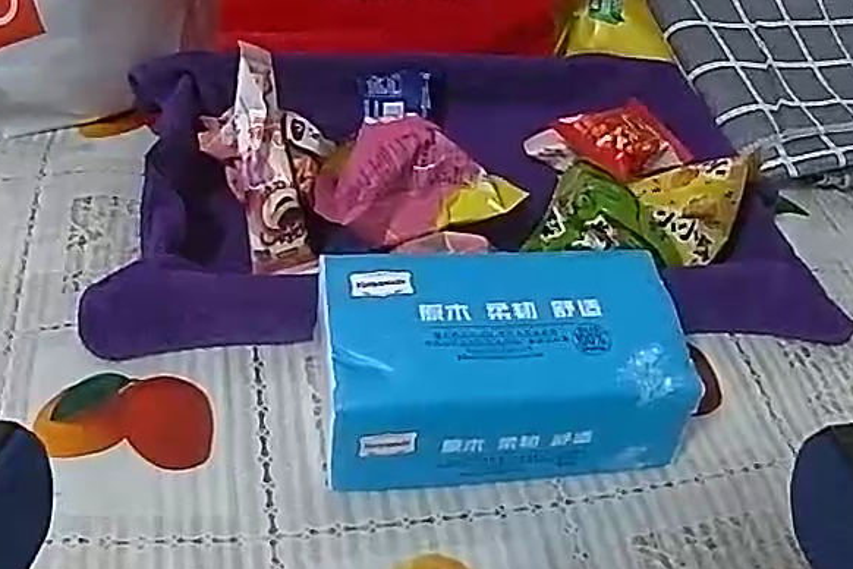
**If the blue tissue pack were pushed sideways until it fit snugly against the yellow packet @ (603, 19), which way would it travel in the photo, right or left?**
right

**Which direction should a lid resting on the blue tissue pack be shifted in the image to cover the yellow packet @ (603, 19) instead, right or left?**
right

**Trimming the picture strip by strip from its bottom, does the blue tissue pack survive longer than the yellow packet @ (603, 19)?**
no

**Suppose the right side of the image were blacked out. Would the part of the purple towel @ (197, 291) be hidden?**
no

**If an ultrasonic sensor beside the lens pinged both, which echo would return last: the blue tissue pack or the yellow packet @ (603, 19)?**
the yellow packet

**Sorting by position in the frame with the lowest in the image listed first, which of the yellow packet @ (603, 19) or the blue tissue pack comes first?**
the blue tissue pack

